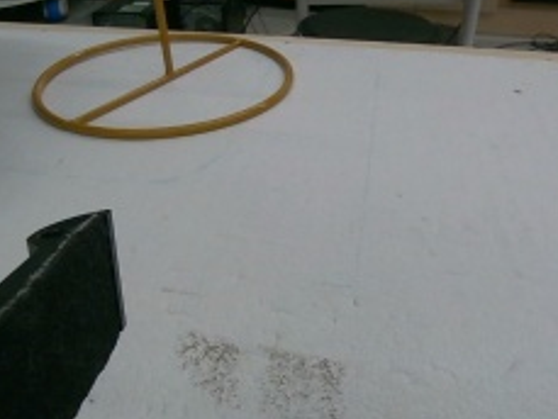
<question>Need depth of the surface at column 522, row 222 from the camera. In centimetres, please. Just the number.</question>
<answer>22.4</answer>
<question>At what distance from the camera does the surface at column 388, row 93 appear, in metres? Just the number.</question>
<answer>0.331</answer>
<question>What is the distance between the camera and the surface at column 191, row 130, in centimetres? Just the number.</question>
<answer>28.9</answer>
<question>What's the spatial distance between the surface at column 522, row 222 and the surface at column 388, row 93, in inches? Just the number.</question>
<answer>5.4</answer>
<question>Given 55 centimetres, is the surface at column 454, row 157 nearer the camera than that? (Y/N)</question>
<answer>Y</answer>
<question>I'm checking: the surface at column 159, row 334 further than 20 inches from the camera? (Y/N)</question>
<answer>N</answer>
